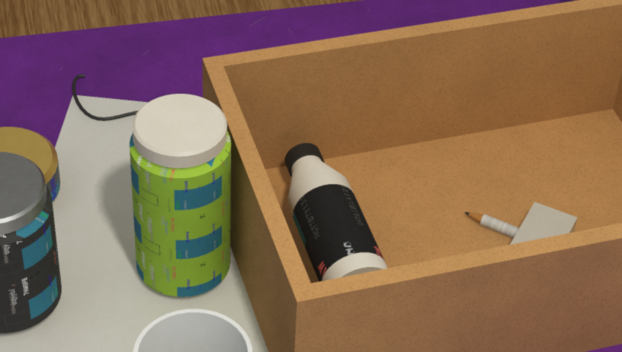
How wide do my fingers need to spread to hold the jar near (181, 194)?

7.1 centimetres

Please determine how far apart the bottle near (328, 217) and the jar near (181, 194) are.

13.0 centimetres

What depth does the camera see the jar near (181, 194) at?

103.8 centimetres

